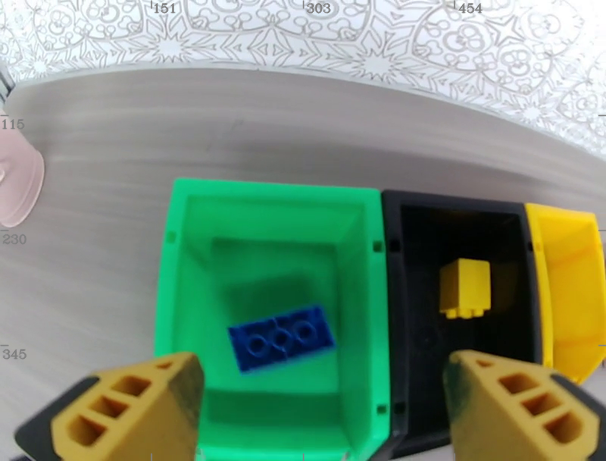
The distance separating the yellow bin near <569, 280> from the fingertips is 29.8 cm.
